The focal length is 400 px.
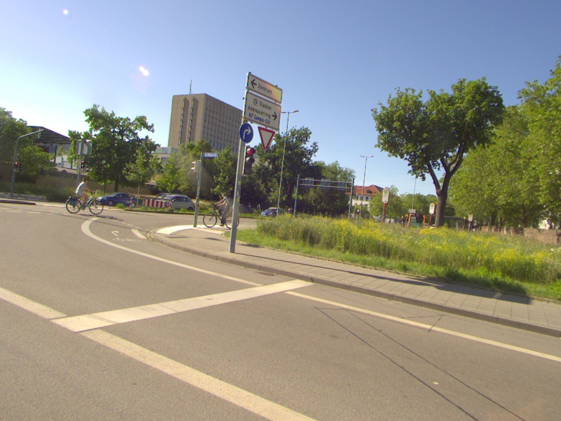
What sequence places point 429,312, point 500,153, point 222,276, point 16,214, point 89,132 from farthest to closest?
point 89,132
point 500,153
point 16,214
point 222,276
point 429,312

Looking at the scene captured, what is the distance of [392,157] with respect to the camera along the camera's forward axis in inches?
1130

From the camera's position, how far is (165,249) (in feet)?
40.2

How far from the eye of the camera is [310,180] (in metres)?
73.8

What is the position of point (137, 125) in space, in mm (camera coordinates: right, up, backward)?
(-20060, 11470, -55982)

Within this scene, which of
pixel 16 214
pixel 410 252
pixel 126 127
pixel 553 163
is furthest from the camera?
pixel 126 127

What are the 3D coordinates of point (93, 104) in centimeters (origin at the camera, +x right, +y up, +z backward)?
(-2375, 1289, -5055)

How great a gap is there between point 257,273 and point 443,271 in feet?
17.7

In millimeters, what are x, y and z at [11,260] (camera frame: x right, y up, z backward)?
(-5171, -930, -7610)

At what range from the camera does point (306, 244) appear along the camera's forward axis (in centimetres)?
1465

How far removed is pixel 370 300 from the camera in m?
8.32

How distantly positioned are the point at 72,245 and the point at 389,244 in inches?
384

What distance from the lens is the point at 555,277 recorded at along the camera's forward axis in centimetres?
1114

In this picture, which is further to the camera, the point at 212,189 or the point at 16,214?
the point at 212,189

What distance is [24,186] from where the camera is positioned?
145ft

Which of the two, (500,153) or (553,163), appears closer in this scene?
(553,163)

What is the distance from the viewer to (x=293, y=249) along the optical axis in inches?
536

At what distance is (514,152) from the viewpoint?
38591 mm

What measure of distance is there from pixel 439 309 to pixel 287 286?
10.3 feet

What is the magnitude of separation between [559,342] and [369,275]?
469cm

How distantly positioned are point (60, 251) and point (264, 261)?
5.14 meters

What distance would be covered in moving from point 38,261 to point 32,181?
158 feet

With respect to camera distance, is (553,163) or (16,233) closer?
(16,233)
